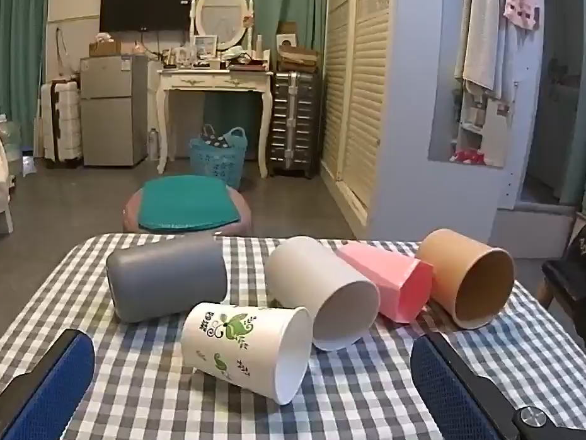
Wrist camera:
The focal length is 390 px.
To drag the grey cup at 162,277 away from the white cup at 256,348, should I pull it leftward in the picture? Yes
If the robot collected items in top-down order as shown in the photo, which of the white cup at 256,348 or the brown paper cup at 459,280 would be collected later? The white cup
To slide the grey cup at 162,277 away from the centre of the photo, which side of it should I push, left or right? Right
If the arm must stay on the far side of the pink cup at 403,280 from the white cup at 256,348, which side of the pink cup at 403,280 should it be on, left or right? Right
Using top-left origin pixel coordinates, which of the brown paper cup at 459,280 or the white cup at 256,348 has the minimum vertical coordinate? The brown paper cup
